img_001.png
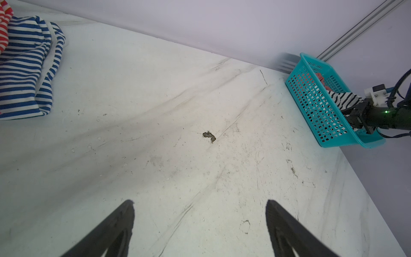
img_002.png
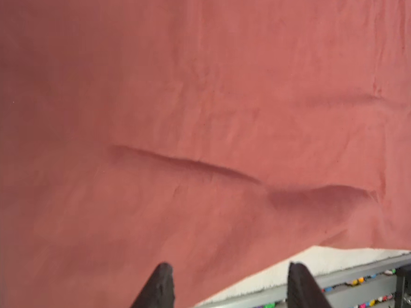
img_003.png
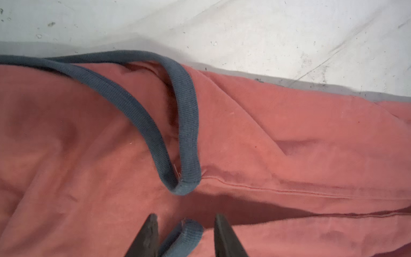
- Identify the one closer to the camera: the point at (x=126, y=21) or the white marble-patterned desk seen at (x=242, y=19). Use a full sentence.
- Between the white marble-patterned desk seen at (x=242, y=19) and the point at (x=126, y=21), the nearer to the camera turns out to be the point at (x=126, y=21).
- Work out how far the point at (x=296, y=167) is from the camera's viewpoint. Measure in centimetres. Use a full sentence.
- The point at (x=296, y=167) lies at roughly 20.1 centimetres from the camera.
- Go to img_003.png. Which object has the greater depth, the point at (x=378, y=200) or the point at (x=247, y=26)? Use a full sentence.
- When the point at (x=378, y=200) and the point at (x=247, y=26) are compared by camera distance, the farther is the point at (x=378, y=200).
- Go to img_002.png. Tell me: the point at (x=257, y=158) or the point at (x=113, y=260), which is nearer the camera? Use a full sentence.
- Of the point at (x=113, y=260) and the point at (x=257, y=158), the one nearer the lens is the point at (x=113, y=260).
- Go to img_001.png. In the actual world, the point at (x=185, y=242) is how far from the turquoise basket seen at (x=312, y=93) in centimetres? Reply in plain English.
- Straight-line distance, the point at (x=185, y=242) to the turquoise basket seen at (x=312, y=93): 56.5 centimetres.
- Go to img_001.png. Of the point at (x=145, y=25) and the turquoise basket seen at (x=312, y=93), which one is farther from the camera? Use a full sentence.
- Depth comparison of the turquoise basket seen at (x=312, y=93) and the point at (x=145, y=25): the farther is the turquoise basket seen at (x=312, y=93).
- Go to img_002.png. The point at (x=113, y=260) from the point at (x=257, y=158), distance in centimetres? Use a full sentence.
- The direct distance between the point at (x=113, y=260) and the point at (x=257, y=158) works out to 13.1 centimetres.
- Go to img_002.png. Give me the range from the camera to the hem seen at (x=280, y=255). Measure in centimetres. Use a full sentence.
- The camera is separated from the hem seen at (x=280, y=255) by 30.9 centimetres.
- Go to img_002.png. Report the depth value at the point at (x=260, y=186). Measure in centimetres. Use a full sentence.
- The point at (x=260, y=186) is at a depth of 28.4 centimetres.
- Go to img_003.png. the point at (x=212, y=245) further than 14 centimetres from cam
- Yep
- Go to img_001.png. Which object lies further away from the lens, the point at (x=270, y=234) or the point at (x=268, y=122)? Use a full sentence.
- Ranking the point at (x=270, y=234) and the point at (x=268, y=122) by depth, the farther comes out as the point at (x=268, y=122).
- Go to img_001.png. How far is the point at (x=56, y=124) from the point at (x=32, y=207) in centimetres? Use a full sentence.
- The Euclidean distance from the point at (x=56, y=124) to the point at (x=32, y=207) measures 10.0 centimetres.
